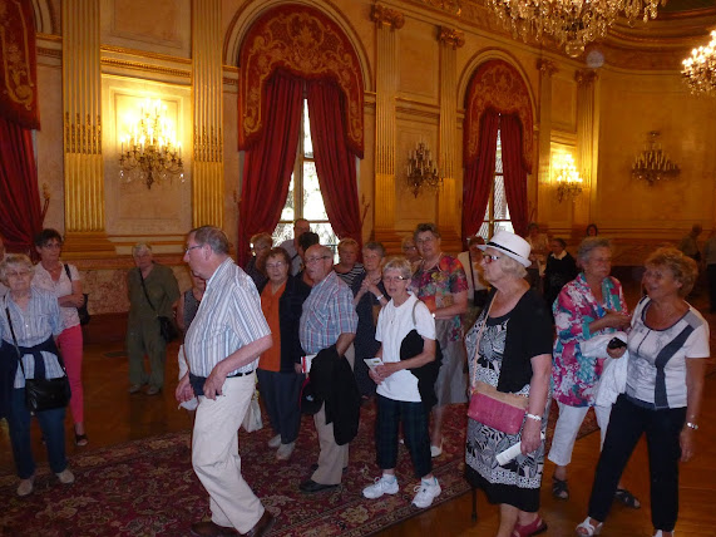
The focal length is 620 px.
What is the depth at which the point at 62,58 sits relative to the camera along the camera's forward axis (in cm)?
732

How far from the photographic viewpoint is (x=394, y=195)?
11.0m

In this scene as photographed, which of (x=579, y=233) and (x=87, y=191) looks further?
(x=579, y=233)

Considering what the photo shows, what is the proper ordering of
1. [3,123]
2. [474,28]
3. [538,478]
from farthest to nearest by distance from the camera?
[474,28], [3,123], [538,478]

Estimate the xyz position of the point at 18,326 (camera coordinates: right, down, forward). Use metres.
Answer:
(-2.01, 0.35, 3.63)

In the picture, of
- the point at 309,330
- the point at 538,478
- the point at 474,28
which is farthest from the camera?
the point at 474,28

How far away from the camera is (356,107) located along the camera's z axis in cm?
1017

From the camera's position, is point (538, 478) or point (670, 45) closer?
point (538, 478)

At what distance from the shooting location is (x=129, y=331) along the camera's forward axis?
5907 mm

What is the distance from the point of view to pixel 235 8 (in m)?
8.73

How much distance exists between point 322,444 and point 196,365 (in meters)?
1.18

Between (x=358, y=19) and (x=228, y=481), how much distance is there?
29.0 feet

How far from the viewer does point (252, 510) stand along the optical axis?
10.7 ft

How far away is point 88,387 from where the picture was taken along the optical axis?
6082mm

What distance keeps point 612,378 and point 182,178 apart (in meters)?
6.59

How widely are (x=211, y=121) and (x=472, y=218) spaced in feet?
19.8

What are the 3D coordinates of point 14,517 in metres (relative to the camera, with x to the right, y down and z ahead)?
(-1.96, 1.42, 3.49)

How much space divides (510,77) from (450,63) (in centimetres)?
202

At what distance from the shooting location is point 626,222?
16685 millimetres

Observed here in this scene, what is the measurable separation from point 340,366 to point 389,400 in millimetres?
354

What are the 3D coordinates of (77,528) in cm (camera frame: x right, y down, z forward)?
(-155, 144, 339)

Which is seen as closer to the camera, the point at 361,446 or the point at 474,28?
the point at 361,446

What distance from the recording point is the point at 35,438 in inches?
187
